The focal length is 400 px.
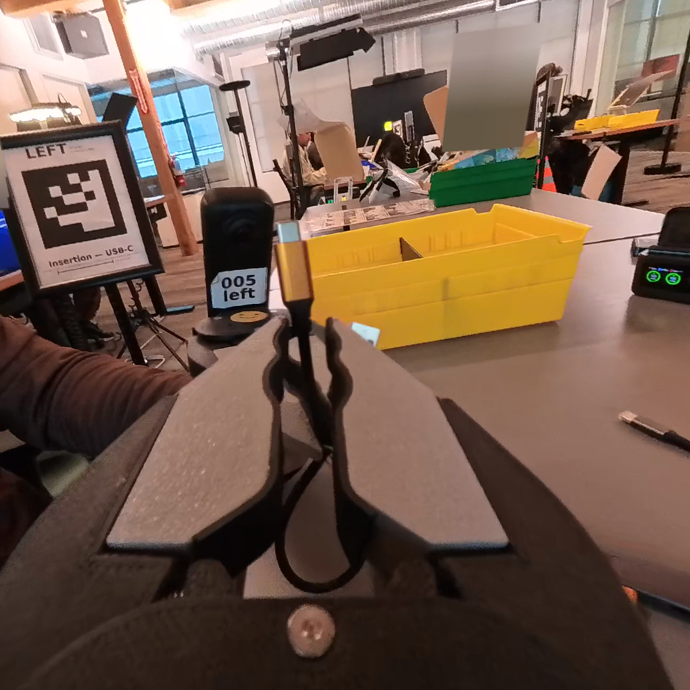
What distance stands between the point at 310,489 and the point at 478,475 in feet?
0.747

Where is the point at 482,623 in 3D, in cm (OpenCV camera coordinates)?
(1.7, 3.6, 5.1)

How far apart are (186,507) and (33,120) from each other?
2.407m

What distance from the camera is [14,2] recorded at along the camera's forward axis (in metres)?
3.962

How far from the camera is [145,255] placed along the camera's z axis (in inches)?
30.31

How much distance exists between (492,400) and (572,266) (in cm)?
18.4

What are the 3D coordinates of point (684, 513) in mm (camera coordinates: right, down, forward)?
(189, 96, 240)

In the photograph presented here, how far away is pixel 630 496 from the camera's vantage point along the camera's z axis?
0.254 m

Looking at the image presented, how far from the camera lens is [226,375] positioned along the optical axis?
0.099 metres

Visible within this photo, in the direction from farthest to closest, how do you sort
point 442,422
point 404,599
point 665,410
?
point 665,410 → point 442,422 → point 404,599

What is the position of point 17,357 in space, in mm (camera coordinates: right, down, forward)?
(-330, 12, 368)

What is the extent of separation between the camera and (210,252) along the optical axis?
0.249 meters

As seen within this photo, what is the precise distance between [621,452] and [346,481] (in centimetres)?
28.8

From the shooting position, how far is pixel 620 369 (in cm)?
37.7

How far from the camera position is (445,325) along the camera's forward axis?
0.454 meters

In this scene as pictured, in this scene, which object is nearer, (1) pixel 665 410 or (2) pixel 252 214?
(2) pixel 252 214

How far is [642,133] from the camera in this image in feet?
12.826

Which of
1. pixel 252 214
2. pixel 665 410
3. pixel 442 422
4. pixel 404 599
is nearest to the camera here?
pixel 404 599

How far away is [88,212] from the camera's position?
0.735m

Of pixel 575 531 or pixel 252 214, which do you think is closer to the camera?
pixel 575 531

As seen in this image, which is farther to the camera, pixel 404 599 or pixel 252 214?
pixel 252 214

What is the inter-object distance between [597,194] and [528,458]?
4.582 meters

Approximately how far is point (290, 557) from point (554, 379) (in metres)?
0.277
